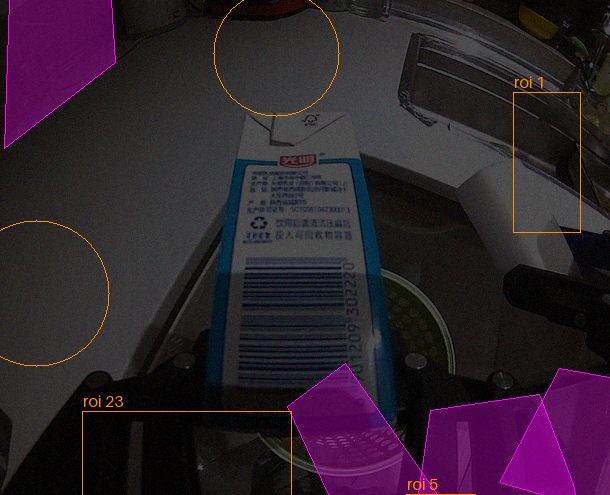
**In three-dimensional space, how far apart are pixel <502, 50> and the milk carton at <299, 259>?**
819 millimetres

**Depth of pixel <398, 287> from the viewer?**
374 millimetres

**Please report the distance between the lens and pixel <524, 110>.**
517 millimetres

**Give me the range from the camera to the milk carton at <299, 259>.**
70 millimetres

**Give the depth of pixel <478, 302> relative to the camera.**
414 millimetres

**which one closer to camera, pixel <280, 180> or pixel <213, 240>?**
Pixel <280, 180>

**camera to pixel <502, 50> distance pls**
498 millimetres

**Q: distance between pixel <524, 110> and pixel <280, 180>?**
755 millimetres

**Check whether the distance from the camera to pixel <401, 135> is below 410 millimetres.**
Yes

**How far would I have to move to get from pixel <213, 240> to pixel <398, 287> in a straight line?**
247 millimetres

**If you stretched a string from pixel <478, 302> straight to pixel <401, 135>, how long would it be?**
298 millimetres

